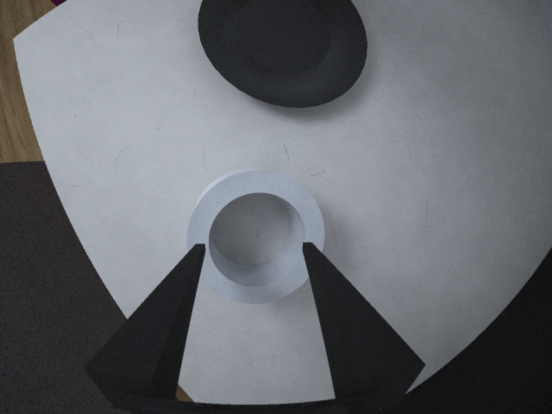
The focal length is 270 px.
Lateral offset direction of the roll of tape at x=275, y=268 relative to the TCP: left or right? right
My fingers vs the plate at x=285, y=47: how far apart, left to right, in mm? right 30 mm
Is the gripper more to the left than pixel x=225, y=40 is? no
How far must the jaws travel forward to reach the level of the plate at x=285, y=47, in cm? 10.0 cm
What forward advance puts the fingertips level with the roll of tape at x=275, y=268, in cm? 3.5 cm
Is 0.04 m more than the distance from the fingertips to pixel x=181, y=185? no
